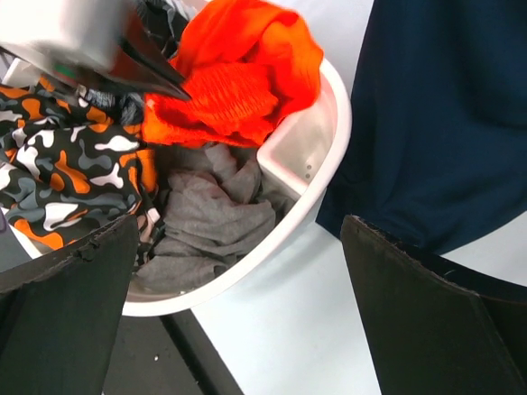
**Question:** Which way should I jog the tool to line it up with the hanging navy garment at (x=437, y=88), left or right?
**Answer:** right

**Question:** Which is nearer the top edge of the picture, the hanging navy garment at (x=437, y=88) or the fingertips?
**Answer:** the hanging navy garment at (x=437, y=88)

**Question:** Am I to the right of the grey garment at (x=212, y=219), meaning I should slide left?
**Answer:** yes

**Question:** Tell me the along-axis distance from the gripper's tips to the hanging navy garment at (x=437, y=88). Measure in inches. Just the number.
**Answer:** 5.7

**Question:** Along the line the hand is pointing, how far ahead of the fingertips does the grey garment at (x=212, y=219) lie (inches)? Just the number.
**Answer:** 4.4

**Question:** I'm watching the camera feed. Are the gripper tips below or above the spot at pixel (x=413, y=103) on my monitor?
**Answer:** below

